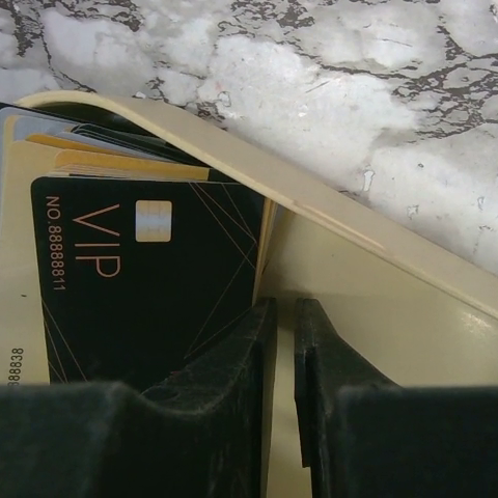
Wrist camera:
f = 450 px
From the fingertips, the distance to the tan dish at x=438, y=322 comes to 50 mm.
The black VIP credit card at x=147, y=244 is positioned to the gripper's left.
